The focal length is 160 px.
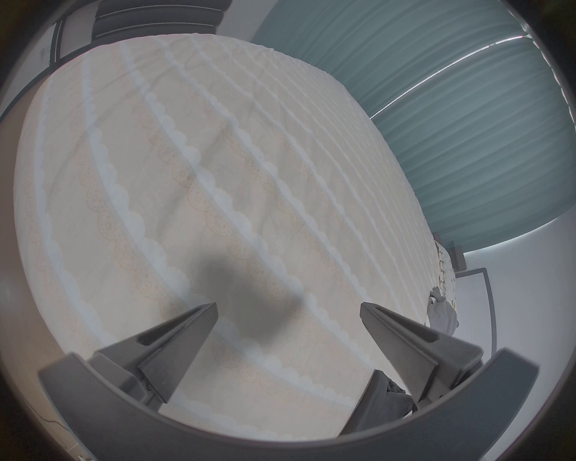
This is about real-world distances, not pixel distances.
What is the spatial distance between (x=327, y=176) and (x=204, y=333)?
0.26m

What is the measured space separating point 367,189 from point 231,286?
0.36 m

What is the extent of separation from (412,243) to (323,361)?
1.818ft

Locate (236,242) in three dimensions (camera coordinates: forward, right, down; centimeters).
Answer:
(13.8, -4.7, 1.1)

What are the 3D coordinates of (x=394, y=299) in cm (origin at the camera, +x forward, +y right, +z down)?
(29.1, 24.2, 15.7)

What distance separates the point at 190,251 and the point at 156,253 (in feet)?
0.09

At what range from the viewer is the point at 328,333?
0.17 metres

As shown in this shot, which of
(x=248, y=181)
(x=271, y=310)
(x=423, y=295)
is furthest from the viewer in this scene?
(x=423, y=295)

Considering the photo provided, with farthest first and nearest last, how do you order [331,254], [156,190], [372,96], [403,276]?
1. [372,96]
2. [403,276]
3. [331,254]
4. [156,190]

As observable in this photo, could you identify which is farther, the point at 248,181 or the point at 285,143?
the point at 285,143

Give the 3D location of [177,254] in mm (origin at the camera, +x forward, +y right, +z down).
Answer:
(108, -88, 19)

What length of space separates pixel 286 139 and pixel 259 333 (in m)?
0.25

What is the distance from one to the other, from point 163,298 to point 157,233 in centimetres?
5.0

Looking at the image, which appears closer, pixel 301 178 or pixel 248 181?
pixel 248 181

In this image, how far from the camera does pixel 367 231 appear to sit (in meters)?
0.28

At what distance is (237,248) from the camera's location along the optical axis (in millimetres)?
137

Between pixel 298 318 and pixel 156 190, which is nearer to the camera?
pixel 156 190

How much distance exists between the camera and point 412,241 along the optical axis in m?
0.50

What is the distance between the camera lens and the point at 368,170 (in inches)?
15.40

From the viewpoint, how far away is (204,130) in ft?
0.47

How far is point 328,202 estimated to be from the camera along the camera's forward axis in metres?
0.23

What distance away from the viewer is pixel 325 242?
204 mm

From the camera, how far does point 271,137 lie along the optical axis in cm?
20.2
